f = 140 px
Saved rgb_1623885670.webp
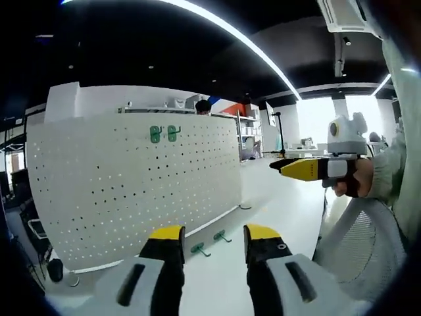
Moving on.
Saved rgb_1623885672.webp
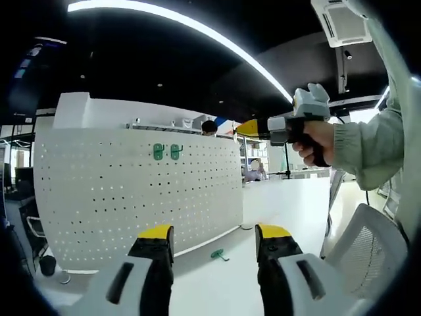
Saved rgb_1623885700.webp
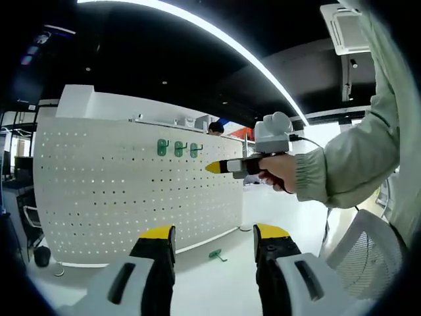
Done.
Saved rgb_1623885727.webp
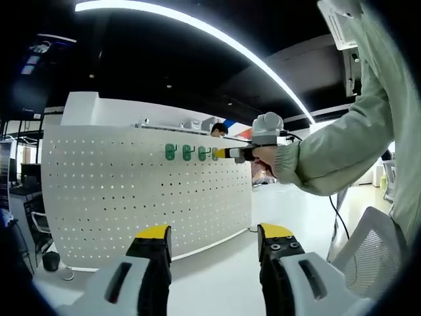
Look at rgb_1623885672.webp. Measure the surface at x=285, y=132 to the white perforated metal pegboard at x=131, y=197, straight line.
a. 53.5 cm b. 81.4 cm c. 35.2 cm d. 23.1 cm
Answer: c.
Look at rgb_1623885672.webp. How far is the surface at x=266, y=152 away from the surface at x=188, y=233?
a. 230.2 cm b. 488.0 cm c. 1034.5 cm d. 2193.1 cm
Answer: b.
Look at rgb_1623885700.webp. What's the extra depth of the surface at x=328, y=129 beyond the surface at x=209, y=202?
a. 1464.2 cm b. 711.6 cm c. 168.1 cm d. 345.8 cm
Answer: d.
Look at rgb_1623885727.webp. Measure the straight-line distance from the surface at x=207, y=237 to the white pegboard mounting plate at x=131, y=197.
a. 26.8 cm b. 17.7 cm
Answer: a.
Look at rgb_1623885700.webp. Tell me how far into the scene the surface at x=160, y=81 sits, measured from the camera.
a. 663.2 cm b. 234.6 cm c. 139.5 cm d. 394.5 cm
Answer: b.
